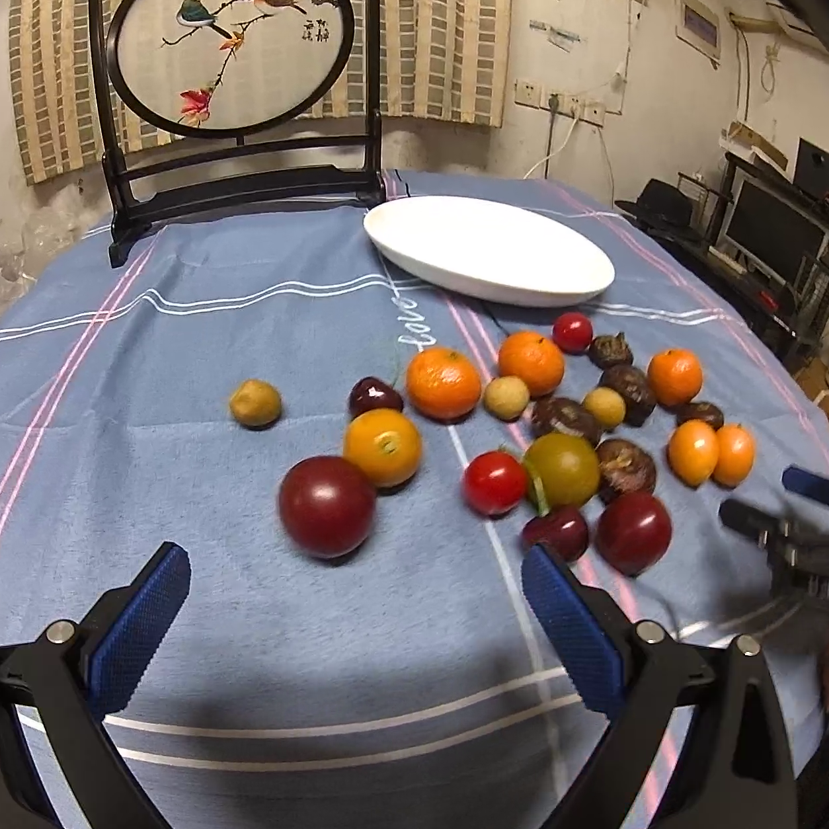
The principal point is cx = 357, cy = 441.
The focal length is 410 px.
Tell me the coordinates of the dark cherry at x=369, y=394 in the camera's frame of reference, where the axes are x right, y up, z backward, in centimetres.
(0.8, 2.0, -20.8)
